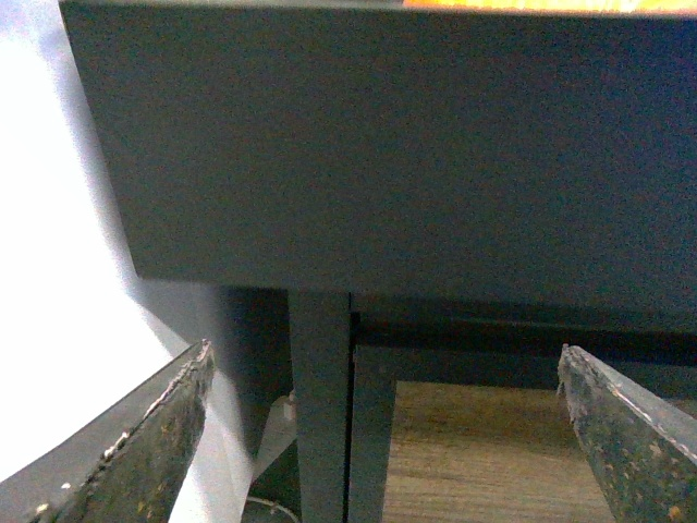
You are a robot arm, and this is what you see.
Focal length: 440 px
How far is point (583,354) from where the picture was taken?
9.3 centimeters
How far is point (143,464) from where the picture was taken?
7.2 centimeters
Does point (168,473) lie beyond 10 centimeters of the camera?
No
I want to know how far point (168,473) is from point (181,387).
1.6 centimeters
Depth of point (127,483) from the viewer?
6.9 centimeters
